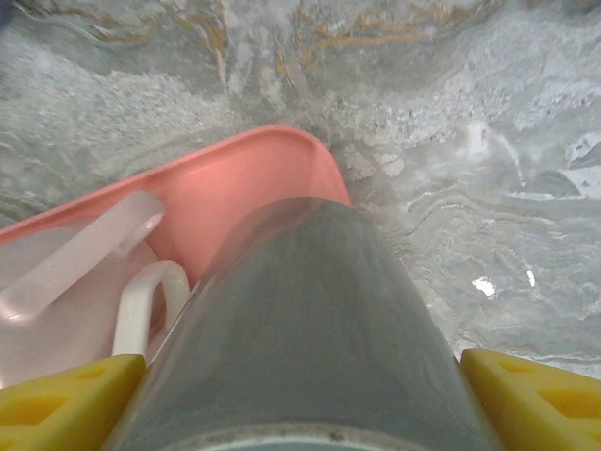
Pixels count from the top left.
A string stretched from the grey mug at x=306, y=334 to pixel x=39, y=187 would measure 22.1 cm.
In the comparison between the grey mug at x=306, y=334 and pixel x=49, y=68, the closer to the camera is the grey mug at x=306, y=334.
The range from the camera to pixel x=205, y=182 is 20.9 cm.
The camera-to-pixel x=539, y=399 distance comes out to 6.6 cm.
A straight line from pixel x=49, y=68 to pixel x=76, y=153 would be 4.7 cm long.
